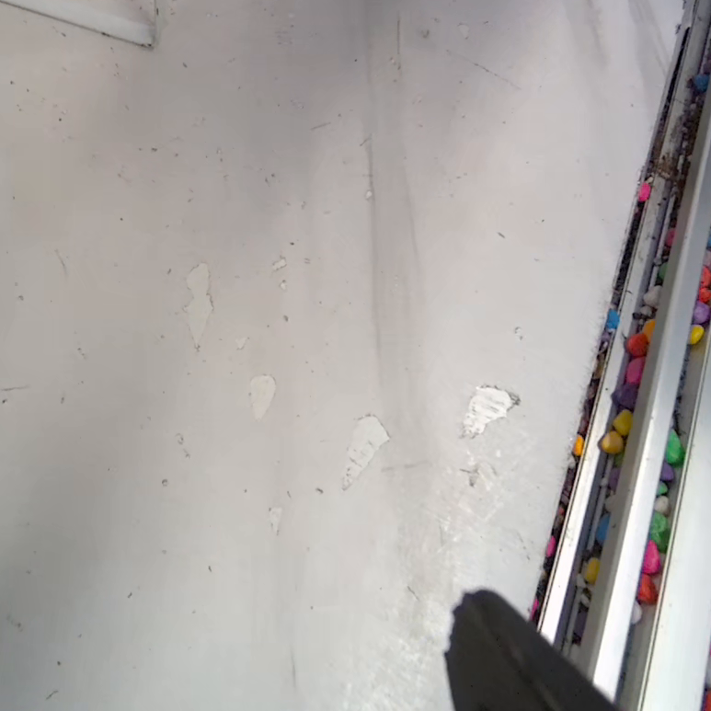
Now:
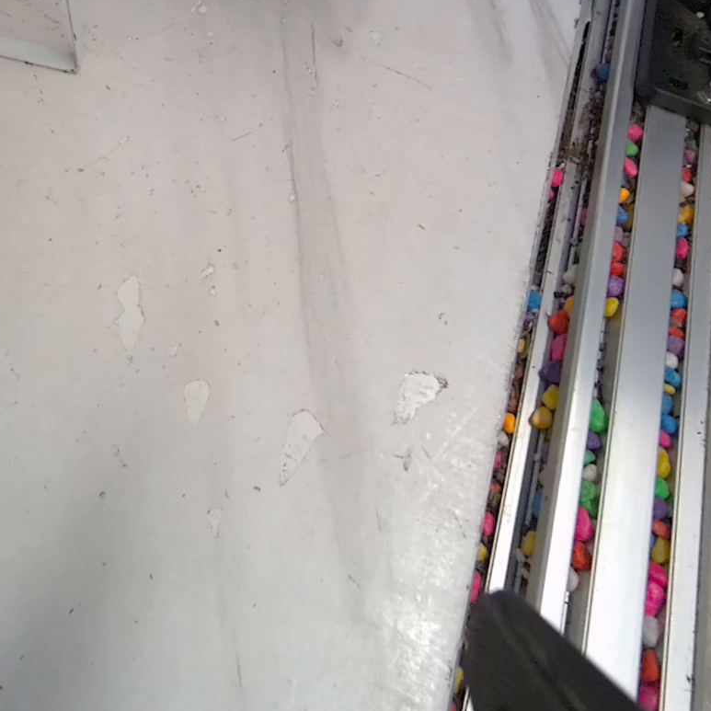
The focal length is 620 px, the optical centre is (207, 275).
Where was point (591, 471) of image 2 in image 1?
[663, 503]
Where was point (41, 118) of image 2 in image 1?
[117, 92]
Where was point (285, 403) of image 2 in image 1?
[352, 406]
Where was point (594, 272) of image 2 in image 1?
[679, 296]
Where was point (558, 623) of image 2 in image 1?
[615, 652]
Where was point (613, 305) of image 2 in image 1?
[698, 333]
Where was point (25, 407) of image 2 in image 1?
[91, 387]
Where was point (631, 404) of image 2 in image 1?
[710, 437]
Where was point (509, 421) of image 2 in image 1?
[578, 443]
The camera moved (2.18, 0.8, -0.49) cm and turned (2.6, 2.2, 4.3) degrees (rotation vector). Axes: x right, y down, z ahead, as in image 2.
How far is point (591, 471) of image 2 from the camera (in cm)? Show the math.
Same point in image 1: (663, 503)
Lens distortion: small, but non-square pixels can throw off triangulation
Depth by eye ~ 27.1 cm
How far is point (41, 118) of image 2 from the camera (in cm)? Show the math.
Same point in image 1: (117, 92)
Lens distortion: small, but non-square pixels can throw off triangulation
Depth by eye ~ 32.2 cm
